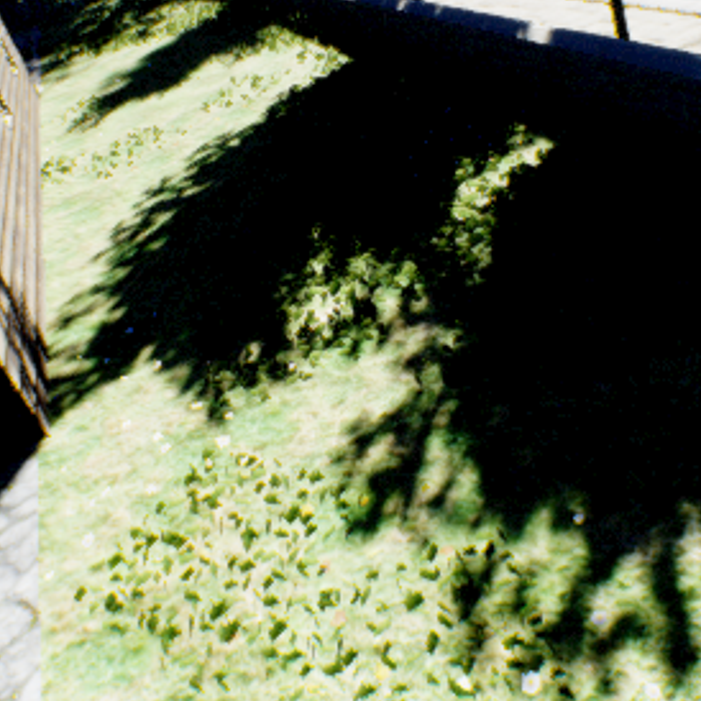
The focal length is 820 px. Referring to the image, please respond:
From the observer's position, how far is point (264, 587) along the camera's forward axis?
4.79 metres

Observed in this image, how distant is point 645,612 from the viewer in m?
3.96

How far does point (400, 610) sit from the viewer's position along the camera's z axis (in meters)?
4.41

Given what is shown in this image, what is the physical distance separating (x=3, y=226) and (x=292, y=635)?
5929mm

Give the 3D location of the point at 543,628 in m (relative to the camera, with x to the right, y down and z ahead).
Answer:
(0.88, 1.23, 4.08)

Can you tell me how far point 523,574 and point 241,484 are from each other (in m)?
1.97

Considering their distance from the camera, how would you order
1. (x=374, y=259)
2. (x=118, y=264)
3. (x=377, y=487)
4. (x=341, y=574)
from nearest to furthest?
(x=341, y=574) → (x=377, y=487) → (x=374, y=259) → (x=118, y=264)

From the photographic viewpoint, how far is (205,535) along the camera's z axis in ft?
17.3

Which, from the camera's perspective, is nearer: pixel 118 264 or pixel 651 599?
pixel 651 599

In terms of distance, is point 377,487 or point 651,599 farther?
point 377,487

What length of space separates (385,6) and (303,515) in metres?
8.78

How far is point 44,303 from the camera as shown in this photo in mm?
8823

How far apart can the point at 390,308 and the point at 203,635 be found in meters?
2.83

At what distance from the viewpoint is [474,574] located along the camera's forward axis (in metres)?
4.42

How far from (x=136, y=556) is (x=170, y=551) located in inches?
9.2

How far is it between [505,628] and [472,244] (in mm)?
3465

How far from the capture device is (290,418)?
5.90 m

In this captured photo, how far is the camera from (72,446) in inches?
258

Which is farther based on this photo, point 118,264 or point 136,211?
point 136,211

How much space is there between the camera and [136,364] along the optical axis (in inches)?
284

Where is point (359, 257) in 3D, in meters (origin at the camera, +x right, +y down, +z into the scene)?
(0.07, -0.87, 7.27)

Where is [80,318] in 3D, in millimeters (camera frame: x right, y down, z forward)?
(-2740, -369, 8303)

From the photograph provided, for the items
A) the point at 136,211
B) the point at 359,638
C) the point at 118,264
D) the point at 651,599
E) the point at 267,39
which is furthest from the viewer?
the point at 267,39
